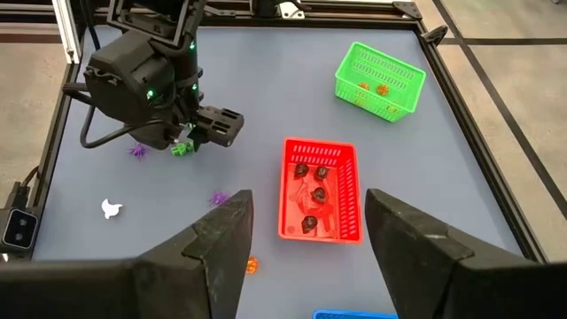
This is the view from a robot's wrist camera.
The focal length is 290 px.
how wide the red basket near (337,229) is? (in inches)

4.6

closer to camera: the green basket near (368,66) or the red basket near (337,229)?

red basket

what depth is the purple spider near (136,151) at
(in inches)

18.1

